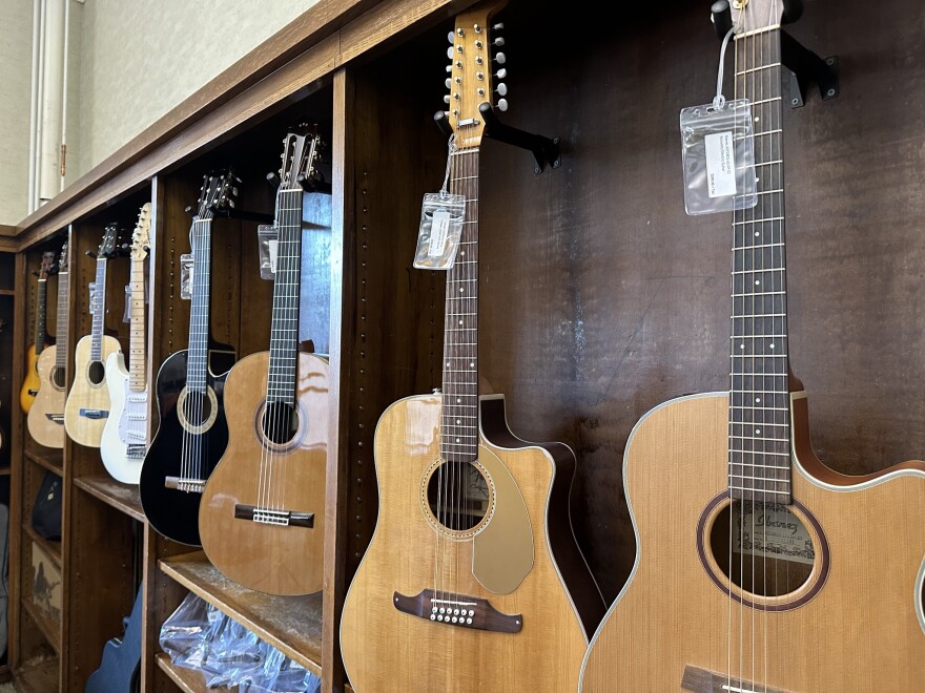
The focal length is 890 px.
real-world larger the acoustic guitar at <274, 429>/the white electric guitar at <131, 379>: acoustic guitar
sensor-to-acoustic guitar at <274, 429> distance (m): 1.9
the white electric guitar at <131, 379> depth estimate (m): 2.6
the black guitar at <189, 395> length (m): 0.9
